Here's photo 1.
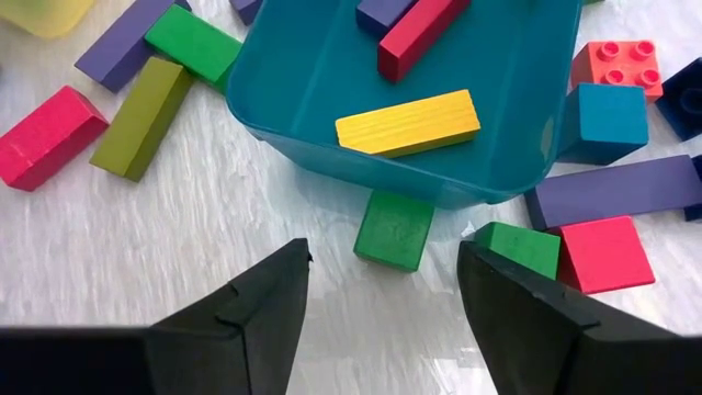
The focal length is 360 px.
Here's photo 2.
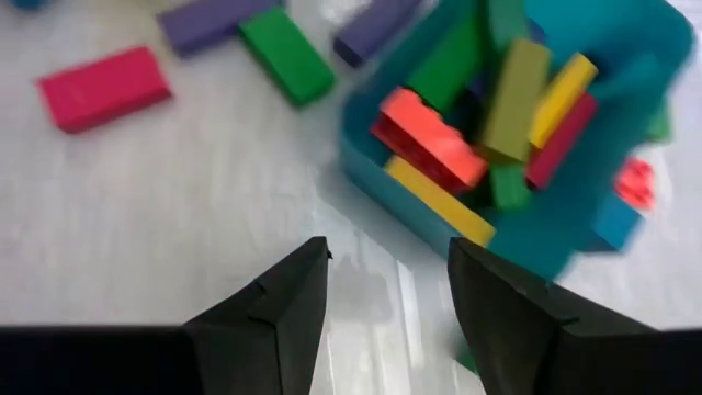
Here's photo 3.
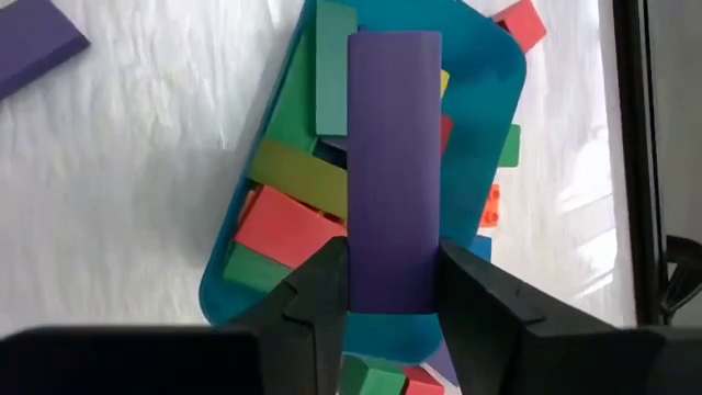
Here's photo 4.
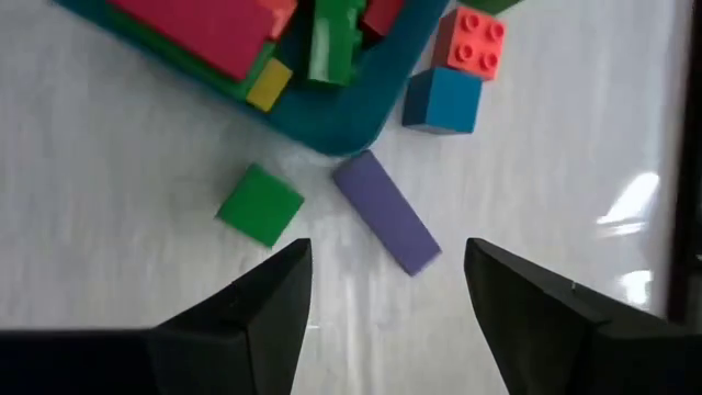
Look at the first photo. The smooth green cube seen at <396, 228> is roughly 3 centimetres across.
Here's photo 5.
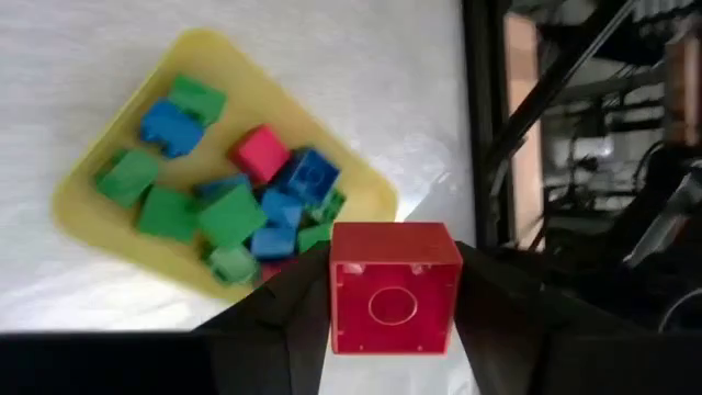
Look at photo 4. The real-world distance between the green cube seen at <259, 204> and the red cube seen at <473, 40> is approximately 15 centimetres.
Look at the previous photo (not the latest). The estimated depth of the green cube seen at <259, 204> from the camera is 17 centimetres.
